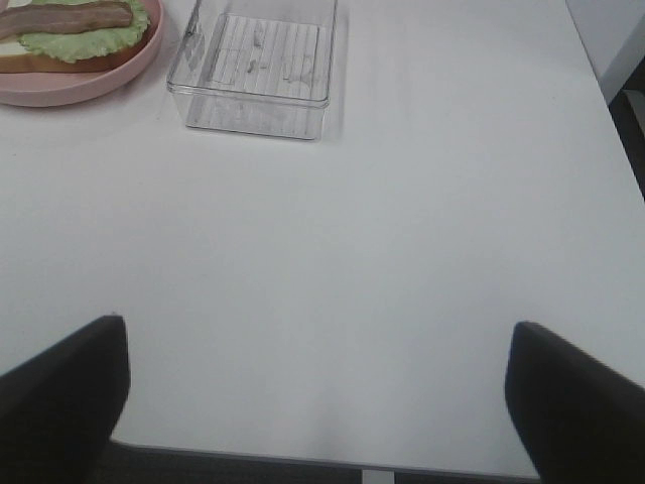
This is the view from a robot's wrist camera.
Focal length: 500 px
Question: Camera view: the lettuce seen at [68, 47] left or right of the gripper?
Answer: Left

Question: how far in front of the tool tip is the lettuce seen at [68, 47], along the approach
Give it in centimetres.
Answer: ~37.7 cm

